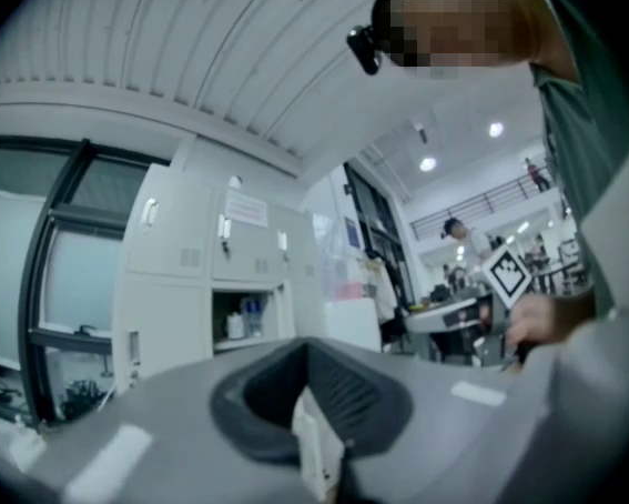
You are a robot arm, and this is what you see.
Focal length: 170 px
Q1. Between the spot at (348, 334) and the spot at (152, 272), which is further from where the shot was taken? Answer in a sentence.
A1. Out of the spot at (152, 272) and the spot at (348, 334), the one further from the camera is the spot at (348, 334).

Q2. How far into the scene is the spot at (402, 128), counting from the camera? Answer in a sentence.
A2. The depth of the spot at (402, 128) is 145.0 inches.

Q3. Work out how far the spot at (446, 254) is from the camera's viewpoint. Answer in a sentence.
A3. The distance between the lens and the spot at (446, 254) is 212.3 inches.

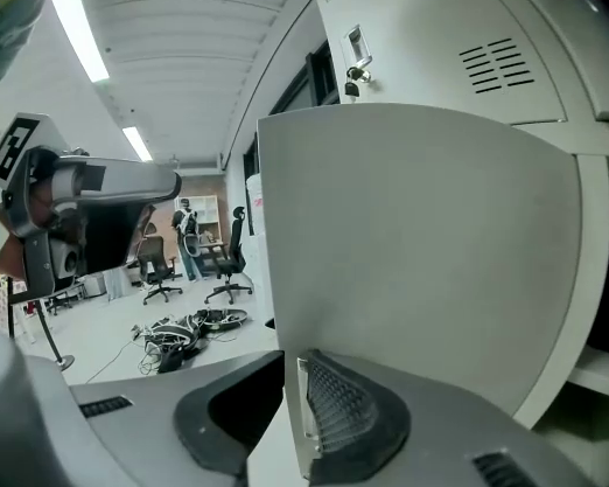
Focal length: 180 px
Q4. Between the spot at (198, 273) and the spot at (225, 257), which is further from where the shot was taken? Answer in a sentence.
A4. Out of the spot at (225, 257) and the spot at (198, 273), the one further from the camera is the spot at (198, 273).

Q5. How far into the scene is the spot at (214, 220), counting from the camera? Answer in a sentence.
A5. The depth of the spot at (214, 220) is 158.2 inches.

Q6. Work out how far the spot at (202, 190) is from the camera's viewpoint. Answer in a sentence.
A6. The distance between the lens and the spot at (202, 190) is 153.5 inches.

